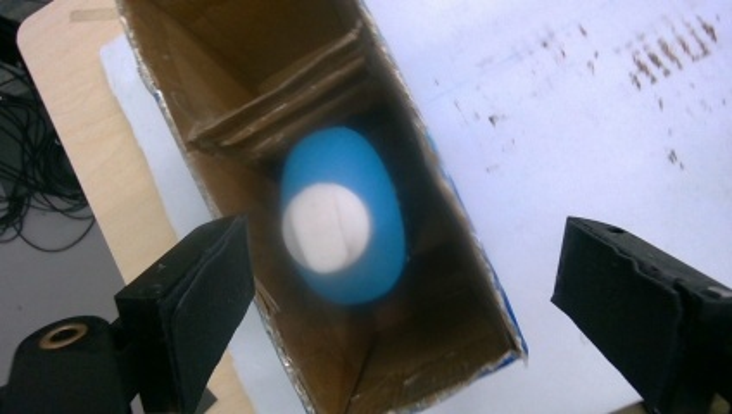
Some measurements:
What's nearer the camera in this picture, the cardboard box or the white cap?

the white cap

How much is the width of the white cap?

about 31 mm

